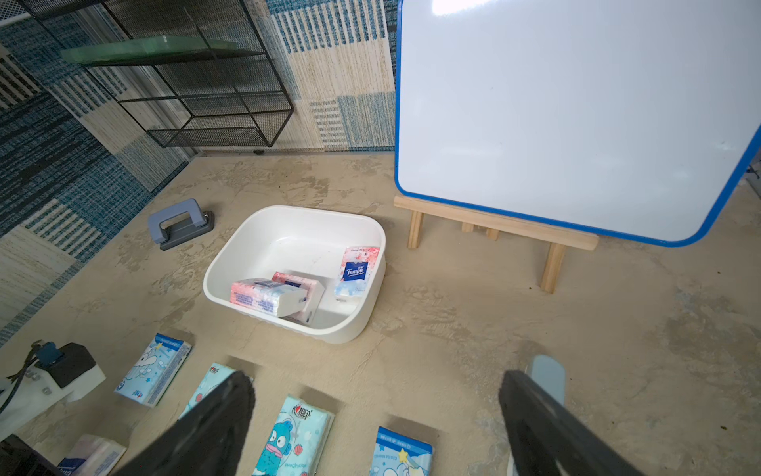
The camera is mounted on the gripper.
From the jaws, how far left or right is the tissue packet seen at (144, 385)?
A: left 11.6 inches B: right 11.6 inches
A: left 11.6 inches
From the jaws, how far left or right is the white storage box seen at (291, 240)?
A: right 6.0 inches B: left 6.0 inches
B: left 6.0 inches
Distance from the jaw tips to the tissue packet seen at (144, 385) along the approach axis?
A: 10.0 inches B: 16.2 inches C: 6.2 inches D: 26.3 inches
C: 6.2 inches
Is the gripper going to be short of the white storage box even after moving 7.4 inches in the direction it points?
A: No B: Yes
B: Yes
